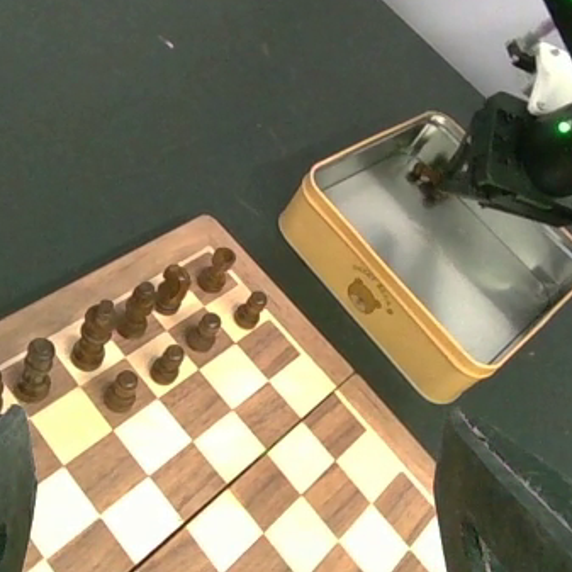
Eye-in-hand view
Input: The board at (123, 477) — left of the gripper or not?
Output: Yes.
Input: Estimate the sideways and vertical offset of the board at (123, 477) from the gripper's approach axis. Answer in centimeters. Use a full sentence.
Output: To line the gripper up with the board at (123, 477) in its own frame, it should move 5.8cm left and 18.6cm down.
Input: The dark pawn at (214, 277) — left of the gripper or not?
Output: Yes.
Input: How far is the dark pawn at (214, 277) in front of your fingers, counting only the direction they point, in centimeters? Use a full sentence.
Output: The forward offset of the dark pawn at (214, 277) from the gripper's fingertips along the gripper's pointing direction is 28.0cm.
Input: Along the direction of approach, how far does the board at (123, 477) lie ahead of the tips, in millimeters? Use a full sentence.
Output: In the pointing direction, the distance still to close between the jaws and the board at (123, 477) is 171mm.
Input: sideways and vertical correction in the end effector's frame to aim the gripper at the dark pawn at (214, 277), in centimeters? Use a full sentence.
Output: The alignment correction needed for the dark pawn at (214, 277) in the gripper frame is 1.6cm left and 13.4cm down.
